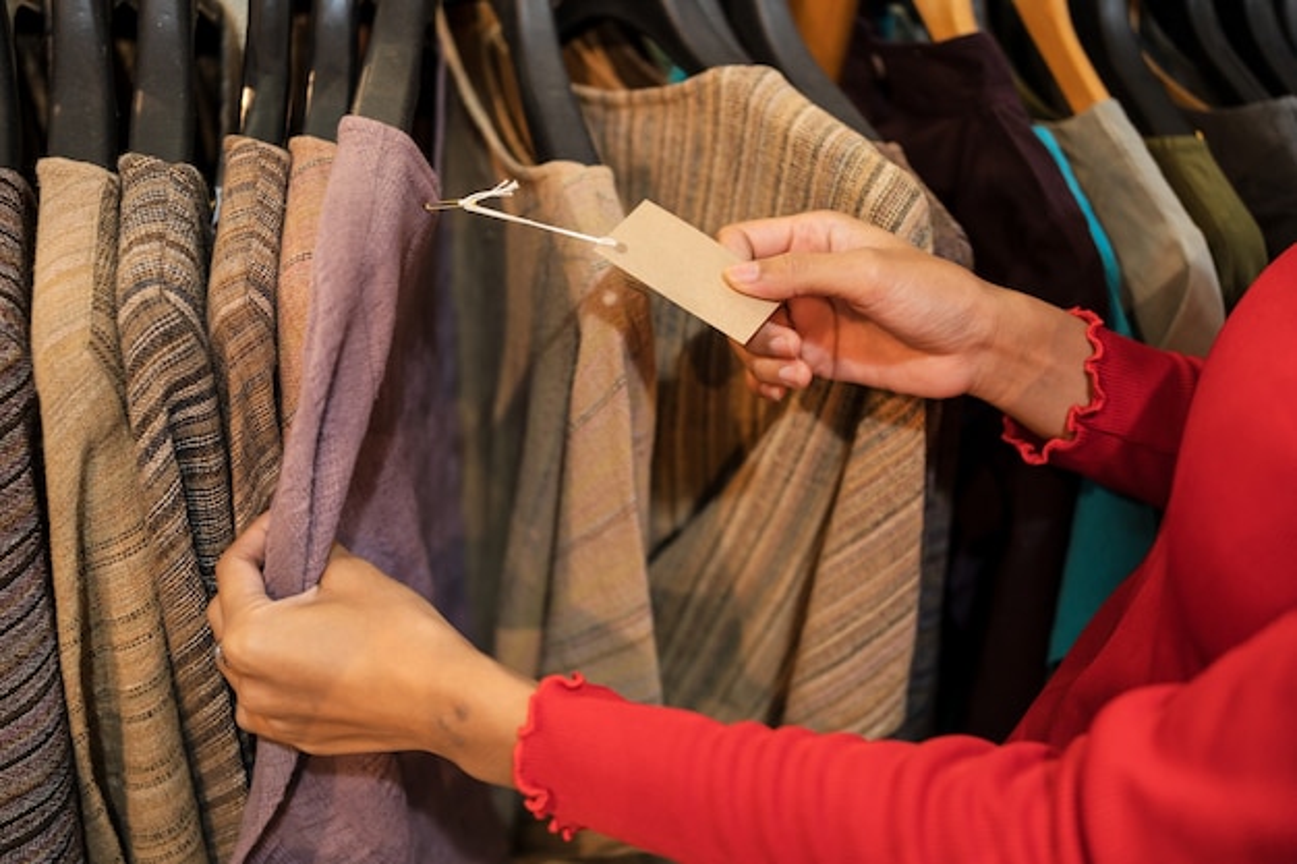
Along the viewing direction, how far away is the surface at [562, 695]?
approximately 84.2 centimetres
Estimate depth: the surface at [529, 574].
approximately 102.9 centimetres
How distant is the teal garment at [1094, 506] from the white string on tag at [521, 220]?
approximately 42.4 centimetres
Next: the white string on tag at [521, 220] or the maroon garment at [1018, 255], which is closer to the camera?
the white string on tag
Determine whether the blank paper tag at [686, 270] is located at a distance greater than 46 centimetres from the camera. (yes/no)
yes
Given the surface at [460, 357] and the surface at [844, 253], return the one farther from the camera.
the surface at [460, 357]
